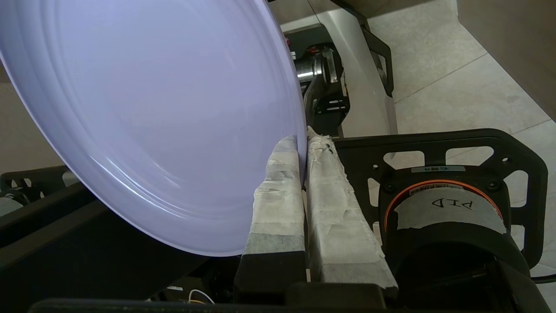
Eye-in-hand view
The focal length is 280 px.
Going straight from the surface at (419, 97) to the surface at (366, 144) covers 92 cm.
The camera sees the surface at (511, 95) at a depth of 100 cm.
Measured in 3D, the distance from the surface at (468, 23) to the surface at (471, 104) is 42 cm.
